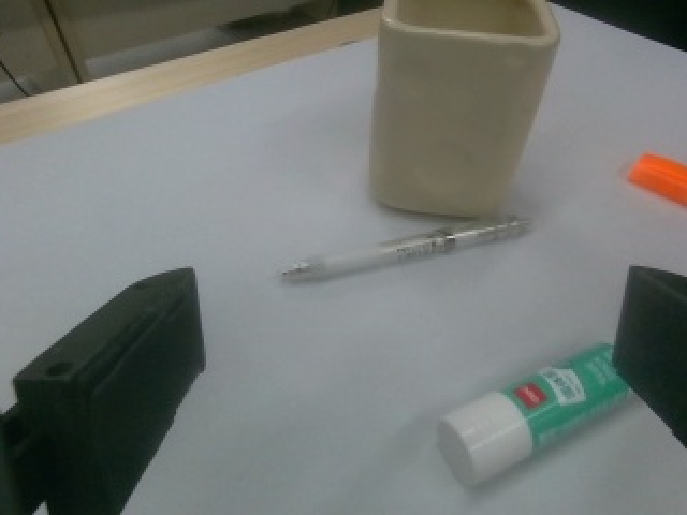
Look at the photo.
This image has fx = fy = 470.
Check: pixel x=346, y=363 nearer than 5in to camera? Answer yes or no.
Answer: no
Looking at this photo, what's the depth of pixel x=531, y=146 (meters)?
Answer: 0.33m
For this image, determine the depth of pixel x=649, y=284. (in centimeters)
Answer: 8cm
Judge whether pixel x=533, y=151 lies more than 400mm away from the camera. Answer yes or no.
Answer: no
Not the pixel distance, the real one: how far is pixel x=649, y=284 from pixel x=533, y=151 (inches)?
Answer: 11in
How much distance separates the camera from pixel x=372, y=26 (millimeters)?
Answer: 529mm
